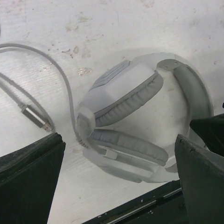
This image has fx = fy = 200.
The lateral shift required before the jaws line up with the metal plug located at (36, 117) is 121 mm to the left.
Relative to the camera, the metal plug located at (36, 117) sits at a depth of 285 mm.
